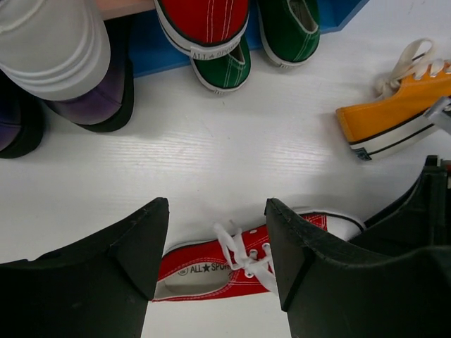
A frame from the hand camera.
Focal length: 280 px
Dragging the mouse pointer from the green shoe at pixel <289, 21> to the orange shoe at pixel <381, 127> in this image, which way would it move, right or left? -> Right
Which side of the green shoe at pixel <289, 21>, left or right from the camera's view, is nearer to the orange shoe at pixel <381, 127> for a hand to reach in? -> Right
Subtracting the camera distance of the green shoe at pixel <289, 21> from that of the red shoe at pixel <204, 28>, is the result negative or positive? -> Negative
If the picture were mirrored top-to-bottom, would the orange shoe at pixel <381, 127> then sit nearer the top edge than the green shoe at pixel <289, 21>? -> Yes
